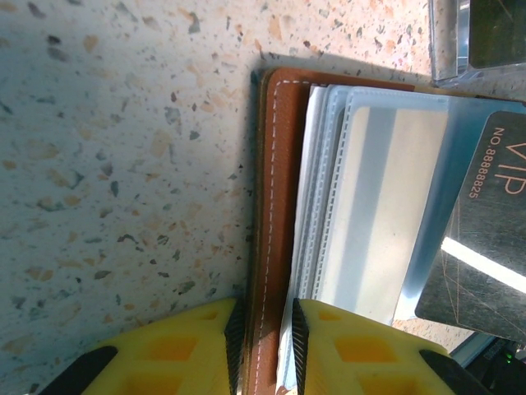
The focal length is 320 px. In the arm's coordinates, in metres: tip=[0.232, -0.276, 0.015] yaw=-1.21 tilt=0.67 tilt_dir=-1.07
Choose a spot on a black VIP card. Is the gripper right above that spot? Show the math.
Black VIP card: at (475, 285)
Spot straight below the gripper: (267, 314)
Gap right in the picture ~ 0.080 m
Gap up in the picture ~ -0.011 m (as if seen from straight overhead; perspective puts the point's pixel above the landing spot)
Picture right, in the arm's axes = (cos(yaw), sin(yaw)) = (cos(-1.21), sin(-1.21)) = (0.353, -0.936)
Picture up, in the arm's axes = (-sin(yaw), cos(yaw)) = (0.936, 0.353)
Move = gap right * picture right + gap up * picture up = 0.080 * (0.353, -0.936) + (-0.011) * (0.936, 0.353) = (0.018, -0.079) m
New position = tip + move = (0.232, -0.276) + (0.018, -0.079) = (0.250, -0.355) m
Distance to move = sqrt(0.018**2 + (-0.079)**2) = 0.081 m
Lined up (within 0.02 m)? 0.081 >= 0.02, so no
